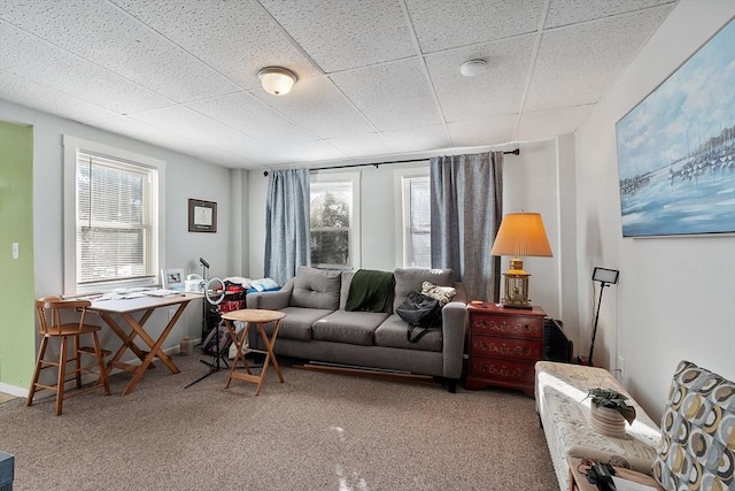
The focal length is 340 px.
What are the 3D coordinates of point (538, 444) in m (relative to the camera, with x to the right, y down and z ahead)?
(1.03, 1.20, 2.04)

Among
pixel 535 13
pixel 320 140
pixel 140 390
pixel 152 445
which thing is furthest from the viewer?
pixel 320 140

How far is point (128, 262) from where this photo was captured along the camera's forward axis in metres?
3.43

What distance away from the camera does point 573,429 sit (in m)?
1.45

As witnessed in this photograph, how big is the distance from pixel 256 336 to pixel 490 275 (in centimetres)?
249

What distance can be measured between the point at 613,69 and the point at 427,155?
6.62 feet

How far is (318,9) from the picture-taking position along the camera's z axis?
1.53m

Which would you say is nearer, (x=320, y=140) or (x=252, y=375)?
(x=252, y=375)

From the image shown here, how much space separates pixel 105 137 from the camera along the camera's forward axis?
316 centimetres

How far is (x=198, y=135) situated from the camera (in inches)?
128

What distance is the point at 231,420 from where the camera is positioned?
2301 mm

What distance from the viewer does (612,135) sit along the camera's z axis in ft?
7.41

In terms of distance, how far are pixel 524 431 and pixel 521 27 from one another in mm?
2347

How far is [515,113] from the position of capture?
275 centimetres

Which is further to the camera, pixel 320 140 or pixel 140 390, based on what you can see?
pixel 320 140

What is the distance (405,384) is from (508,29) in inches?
104

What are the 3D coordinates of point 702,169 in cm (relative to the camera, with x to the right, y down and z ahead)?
(131, -30, 132)

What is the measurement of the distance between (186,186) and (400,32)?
3.27 metres

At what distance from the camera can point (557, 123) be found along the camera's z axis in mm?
2977

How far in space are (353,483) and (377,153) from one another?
3.22 m

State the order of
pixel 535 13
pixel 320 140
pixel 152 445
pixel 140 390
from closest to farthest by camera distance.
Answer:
pixel 535 13 → pixel 152 445 → pixel 140 390 → pixel 320 140

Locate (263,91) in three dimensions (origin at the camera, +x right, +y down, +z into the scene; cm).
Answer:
(-73, -107, 235)

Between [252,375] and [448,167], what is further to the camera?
[448,167]
